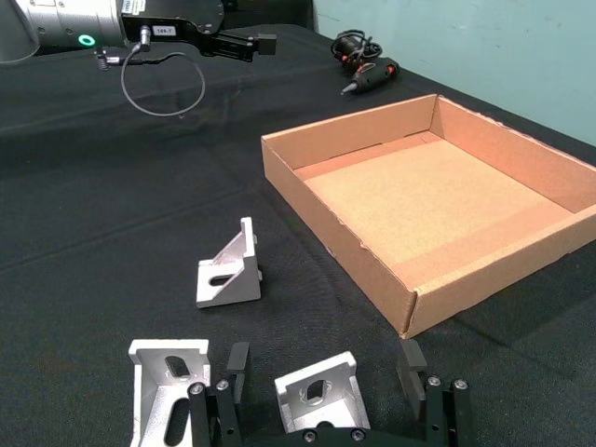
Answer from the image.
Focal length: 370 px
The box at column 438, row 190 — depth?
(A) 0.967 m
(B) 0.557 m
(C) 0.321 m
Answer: C
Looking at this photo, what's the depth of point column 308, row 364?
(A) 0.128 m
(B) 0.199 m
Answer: B
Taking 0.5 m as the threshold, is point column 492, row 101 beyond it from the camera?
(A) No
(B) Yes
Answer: B
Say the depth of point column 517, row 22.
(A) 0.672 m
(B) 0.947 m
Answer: A
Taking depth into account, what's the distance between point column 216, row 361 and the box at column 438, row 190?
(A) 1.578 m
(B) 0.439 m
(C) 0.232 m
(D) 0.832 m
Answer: C
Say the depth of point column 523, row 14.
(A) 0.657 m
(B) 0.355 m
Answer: A
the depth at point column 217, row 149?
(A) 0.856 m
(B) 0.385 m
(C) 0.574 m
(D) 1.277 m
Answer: B
